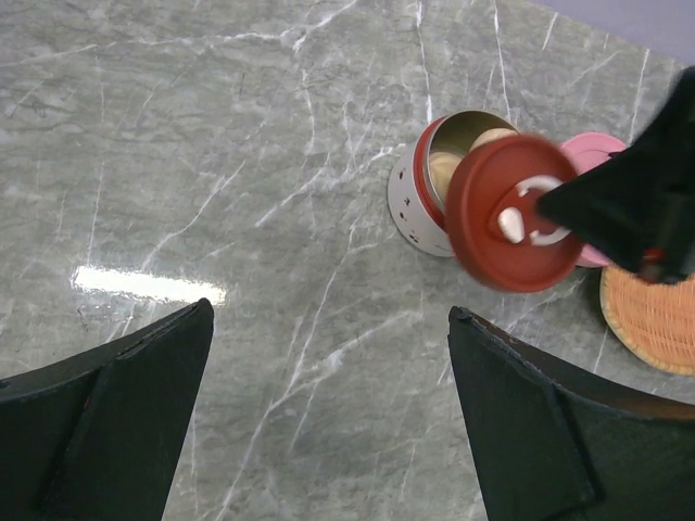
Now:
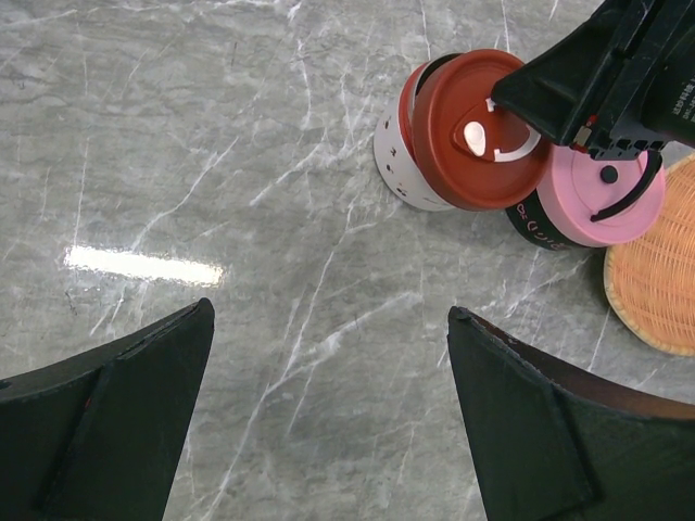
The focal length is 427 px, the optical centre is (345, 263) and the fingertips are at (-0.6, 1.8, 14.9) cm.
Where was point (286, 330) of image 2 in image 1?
[289, 347]
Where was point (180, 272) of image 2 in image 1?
[188, 291]
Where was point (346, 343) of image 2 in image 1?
[348, 360]
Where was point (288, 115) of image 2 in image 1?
[292, 141]
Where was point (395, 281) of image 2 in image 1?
[396, 300]
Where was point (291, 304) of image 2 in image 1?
[294, 322]
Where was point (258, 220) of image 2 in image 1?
[264, 241]
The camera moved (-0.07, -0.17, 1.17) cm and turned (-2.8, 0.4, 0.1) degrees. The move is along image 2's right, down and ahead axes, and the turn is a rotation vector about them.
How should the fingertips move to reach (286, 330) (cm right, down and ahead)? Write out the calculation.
In image 1: (289, 347)
Lens distortion: small
Corrected for the turn = (289, 347) rotated by (2.8, -0.4, -0.1) degrees = (287, 326)
Shift in y = 326 - 330 = -4 px, too small to triangulate
Depth ≈ 34.1 cm
Right of the camera = (x - centre x) × depth / focal length = (286 - 345) × 34.1 / 427 = -4.7 cm
Down from the camera = (y - centre y) × depth / focal length = (330 - 263) × 34.1 / 427 = 5.4 cm
Offset = (right, down, depth) - fingertips = (-4.7, 5.4, 34.1) - (-0.6, 1.8, 14.9) = (-4.1, 3.6, 19.2) cm
Between the fingers? no
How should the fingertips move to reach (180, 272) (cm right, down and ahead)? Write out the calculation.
In image 1: (188, 291)
Lens distortion: small
Corrected for the turn = (188, 291) rotated by (2.8, -0.4, -0.1) degrees = (185, 270)
Shift in x = 185 - 180 = 5 px, too small to triangulate
Depth ≈ 32.2 cm
Right of the camera = (x - centre x) × depth / focal length = (180 - 345) × 32.2 / 427 = -12.4 cm
Down from the camera = (y - centre y) × depth / focal length = (272 - 263) × 32.2 / 427 = 0.7 cm
Offset = (right, down, depth) - fingertips = (-12.4, 0.7, 32.2) - (-0.6, 1.8, 14.9) = (-11.8, -1.1, 17.3) cm
Between the fingers? no
